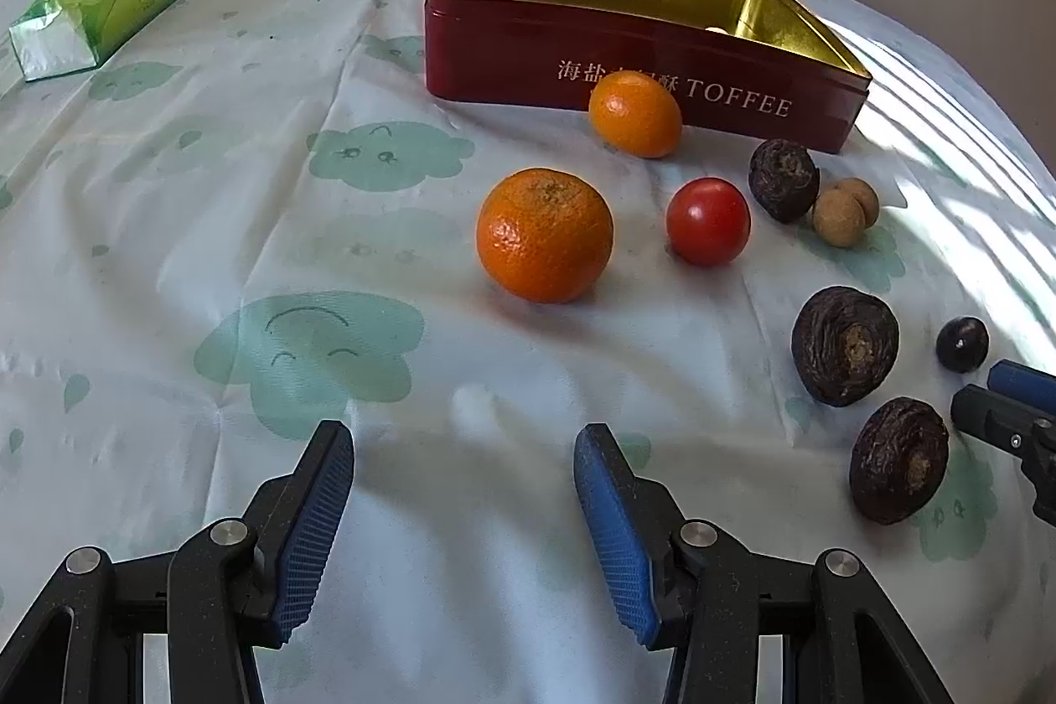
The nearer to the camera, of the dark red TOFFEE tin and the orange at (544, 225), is the orange.
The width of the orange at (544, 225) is 0.040 m.
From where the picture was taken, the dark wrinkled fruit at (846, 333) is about 0.128 m away.
